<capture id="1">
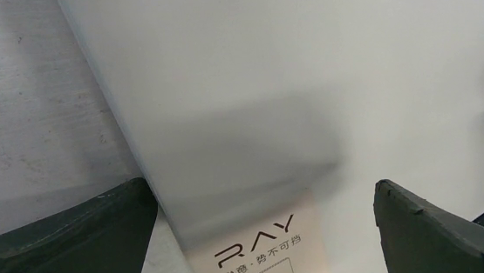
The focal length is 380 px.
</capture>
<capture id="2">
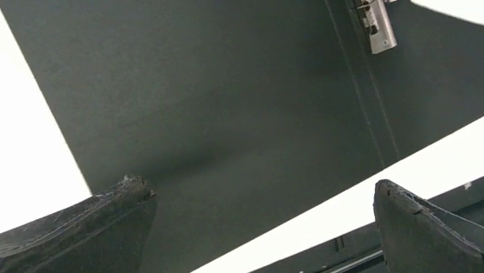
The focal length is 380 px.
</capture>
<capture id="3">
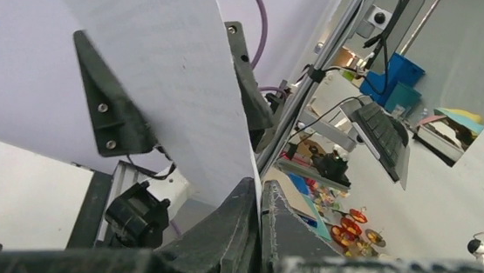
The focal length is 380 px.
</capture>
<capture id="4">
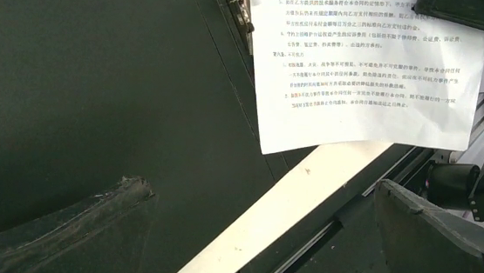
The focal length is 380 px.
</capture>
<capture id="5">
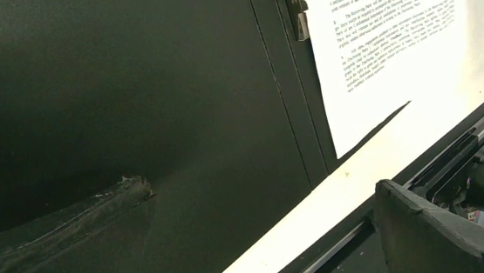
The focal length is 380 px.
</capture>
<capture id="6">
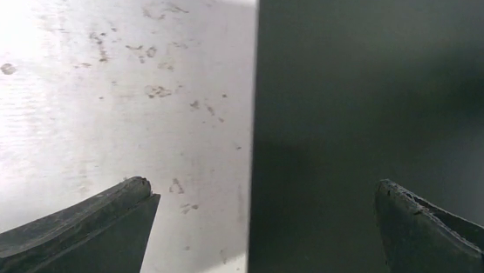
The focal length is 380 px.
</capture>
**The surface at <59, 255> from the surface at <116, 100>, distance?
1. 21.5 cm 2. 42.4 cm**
1

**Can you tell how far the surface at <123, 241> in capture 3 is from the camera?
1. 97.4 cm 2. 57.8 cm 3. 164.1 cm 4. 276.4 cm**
2

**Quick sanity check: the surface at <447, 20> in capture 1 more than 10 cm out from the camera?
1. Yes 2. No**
1

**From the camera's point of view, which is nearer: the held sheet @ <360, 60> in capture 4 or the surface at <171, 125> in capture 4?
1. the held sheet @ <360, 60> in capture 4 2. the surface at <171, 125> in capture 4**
2

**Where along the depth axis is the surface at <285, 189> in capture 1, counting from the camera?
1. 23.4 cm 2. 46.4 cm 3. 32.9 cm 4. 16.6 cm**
4

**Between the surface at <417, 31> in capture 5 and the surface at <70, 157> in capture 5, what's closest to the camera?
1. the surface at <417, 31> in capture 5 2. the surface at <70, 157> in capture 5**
2

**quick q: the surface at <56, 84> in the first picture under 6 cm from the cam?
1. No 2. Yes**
1

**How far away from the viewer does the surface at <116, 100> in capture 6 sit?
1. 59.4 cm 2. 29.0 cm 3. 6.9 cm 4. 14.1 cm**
2

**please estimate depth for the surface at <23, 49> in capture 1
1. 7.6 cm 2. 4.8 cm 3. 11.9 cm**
3

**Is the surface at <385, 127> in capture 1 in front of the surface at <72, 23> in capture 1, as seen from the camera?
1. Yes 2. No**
2

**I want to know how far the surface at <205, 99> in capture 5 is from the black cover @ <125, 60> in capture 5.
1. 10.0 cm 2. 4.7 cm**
2

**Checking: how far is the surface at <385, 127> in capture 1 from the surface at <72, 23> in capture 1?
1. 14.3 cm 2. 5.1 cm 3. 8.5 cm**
1

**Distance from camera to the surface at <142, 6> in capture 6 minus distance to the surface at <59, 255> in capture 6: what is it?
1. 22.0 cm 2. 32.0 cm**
1

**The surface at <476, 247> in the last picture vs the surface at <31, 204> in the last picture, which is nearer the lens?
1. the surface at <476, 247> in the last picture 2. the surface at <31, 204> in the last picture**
1

